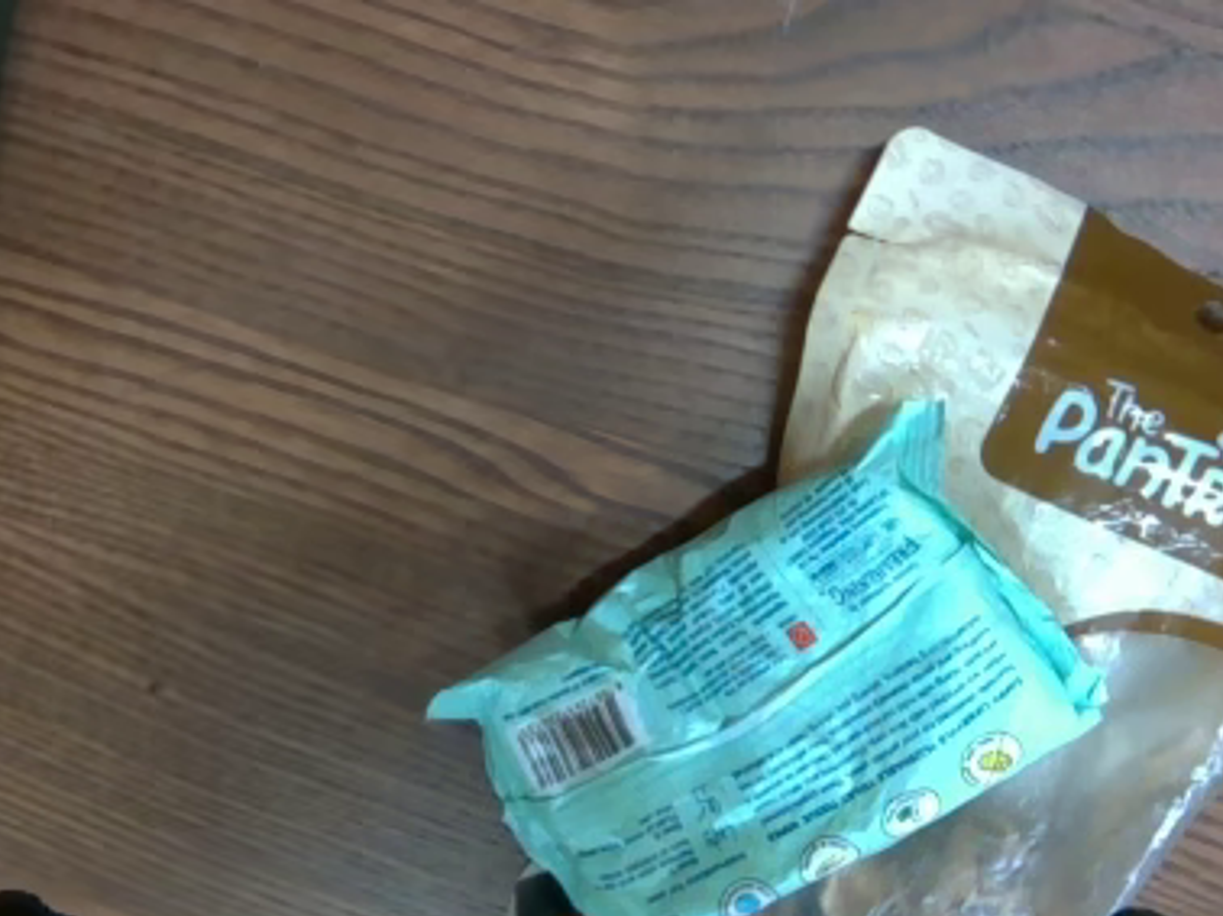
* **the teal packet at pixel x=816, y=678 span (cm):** 11
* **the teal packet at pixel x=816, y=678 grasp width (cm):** 7
